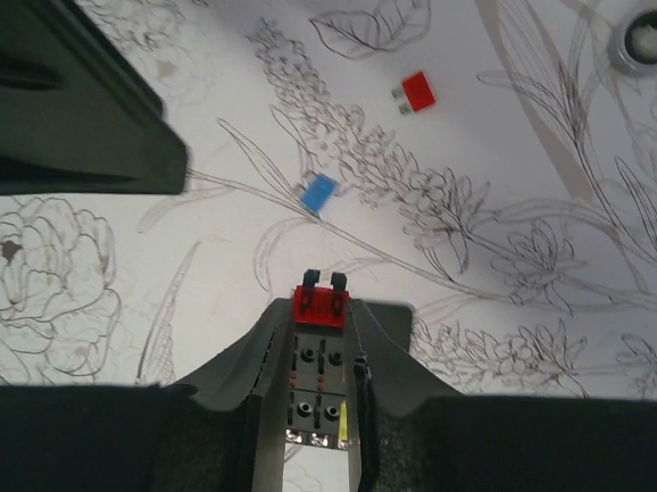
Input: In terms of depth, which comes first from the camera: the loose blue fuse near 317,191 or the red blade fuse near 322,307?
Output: The red blade fuse is nearer the lens.
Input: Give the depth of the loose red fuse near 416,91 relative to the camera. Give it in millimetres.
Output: That's 241 millimetres.
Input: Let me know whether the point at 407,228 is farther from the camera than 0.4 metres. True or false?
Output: False.
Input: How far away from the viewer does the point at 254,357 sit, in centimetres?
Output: Depth: 9.2 centimetres.
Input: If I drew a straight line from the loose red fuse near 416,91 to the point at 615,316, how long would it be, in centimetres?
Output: 15.8 centimetres or so.
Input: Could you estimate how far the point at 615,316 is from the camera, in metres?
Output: I'd say 0.233 metres.
